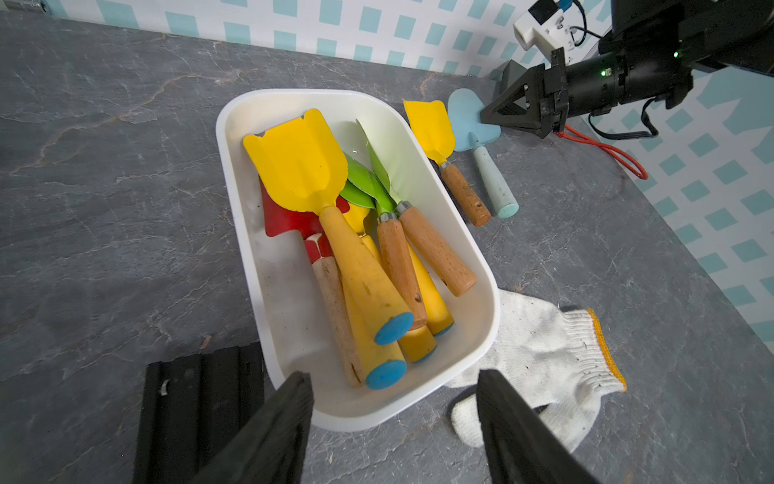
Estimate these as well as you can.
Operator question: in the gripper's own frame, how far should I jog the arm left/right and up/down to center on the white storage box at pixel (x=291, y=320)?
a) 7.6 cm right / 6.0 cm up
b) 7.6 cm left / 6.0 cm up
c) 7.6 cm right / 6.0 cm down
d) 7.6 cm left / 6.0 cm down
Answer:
d
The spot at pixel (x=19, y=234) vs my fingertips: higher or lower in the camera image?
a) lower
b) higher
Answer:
b
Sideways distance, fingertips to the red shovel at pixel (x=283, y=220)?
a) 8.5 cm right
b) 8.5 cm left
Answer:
b
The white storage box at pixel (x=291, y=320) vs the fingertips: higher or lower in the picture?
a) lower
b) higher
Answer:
b
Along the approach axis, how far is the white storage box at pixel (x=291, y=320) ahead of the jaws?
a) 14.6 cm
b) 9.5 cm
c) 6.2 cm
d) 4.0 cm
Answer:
b
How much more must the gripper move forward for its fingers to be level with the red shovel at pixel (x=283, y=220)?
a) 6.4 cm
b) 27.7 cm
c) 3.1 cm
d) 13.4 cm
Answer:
d
